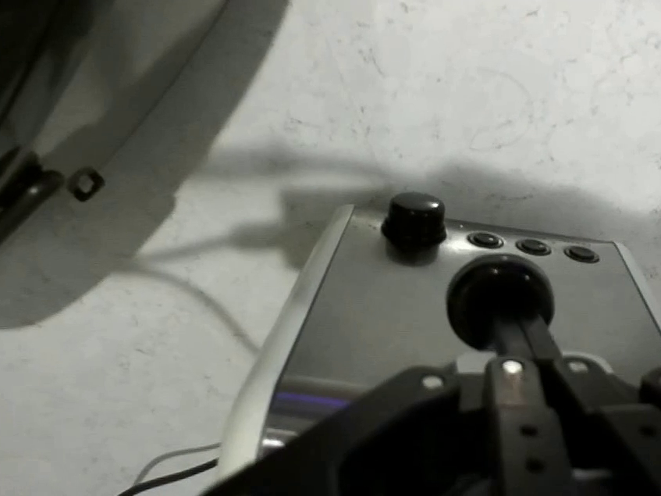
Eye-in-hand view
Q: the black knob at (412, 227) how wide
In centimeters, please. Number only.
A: 2.7
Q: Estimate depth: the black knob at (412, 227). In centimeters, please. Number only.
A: 24.9
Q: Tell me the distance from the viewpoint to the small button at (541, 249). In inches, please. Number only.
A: 10.2
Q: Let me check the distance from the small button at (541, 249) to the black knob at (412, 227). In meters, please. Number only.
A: 0.060
